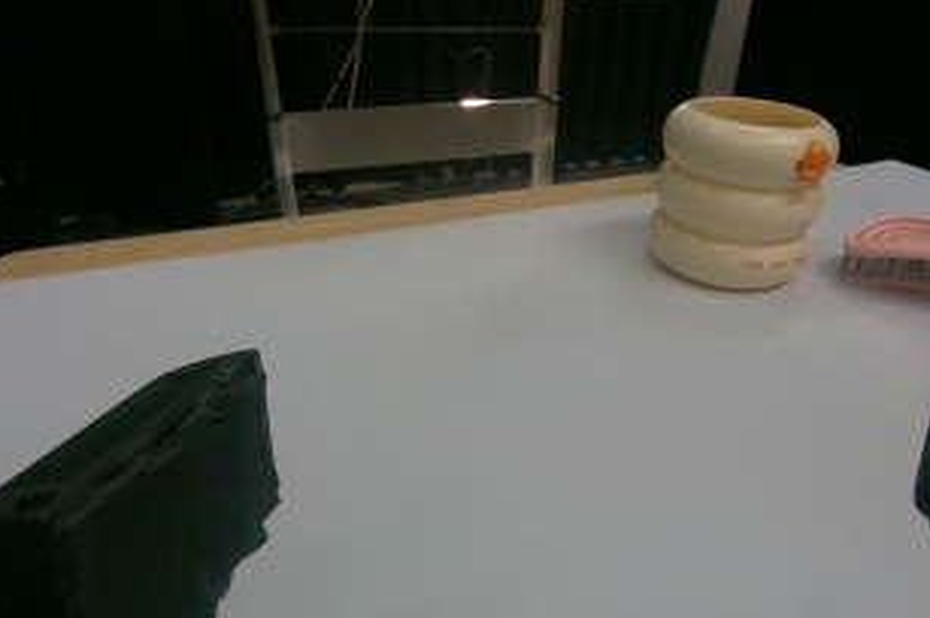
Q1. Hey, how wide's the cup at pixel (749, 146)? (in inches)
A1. About 4 inches.

